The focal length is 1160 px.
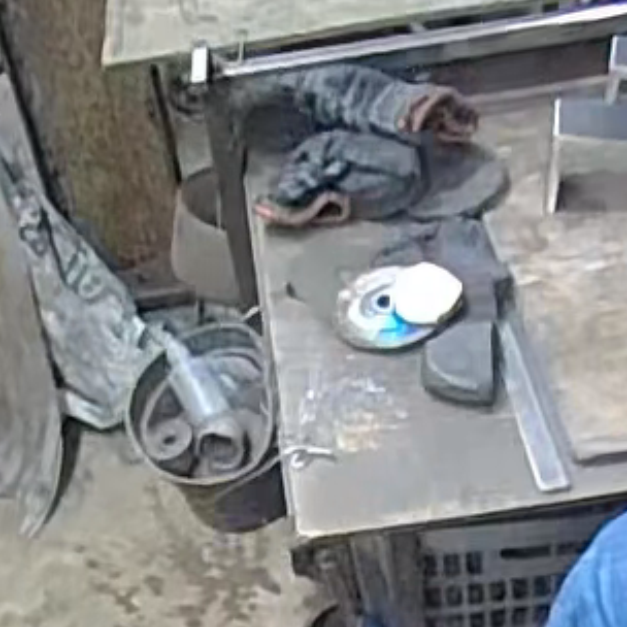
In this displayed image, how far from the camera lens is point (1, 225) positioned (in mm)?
1557

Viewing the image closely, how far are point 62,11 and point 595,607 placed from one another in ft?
4.037

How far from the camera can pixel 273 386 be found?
821 mm

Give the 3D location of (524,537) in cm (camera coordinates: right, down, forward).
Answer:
(17.4, 18.3, 95.2)

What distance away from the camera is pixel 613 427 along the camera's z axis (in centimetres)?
75.7

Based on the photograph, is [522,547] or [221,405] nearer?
[221,405]

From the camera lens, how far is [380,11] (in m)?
0.998

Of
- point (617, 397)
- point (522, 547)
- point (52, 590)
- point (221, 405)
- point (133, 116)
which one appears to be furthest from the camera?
point (133, 116)

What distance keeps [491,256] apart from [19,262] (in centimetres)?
86.9

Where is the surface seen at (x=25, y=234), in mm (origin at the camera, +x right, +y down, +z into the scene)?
(-393, -109, 1584)

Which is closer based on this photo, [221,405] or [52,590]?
[221,405]

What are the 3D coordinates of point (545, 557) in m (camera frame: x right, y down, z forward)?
(0.195, 0.205, 0.973)

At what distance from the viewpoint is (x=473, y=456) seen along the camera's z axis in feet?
2.469

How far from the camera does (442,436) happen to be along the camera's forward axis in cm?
77.3

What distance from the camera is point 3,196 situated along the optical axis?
1.573 meters

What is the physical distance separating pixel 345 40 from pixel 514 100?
6.47 inches

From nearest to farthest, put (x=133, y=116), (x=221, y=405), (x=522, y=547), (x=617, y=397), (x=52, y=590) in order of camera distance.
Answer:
(x=617, y=397) → (x=221, y=405) → (x=522, y=547) → (x=52, y=590) → (x=133, y=116)

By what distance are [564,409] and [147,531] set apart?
867 millimetres

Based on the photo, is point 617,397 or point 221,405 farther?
point 221,405

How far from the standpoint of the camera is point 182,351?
0.893 m

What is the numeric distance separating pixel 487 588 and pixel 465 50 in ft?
1.529

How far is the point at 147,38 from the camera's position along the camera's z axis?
3.363 feet

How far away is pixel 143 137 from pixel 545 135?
92.5cm
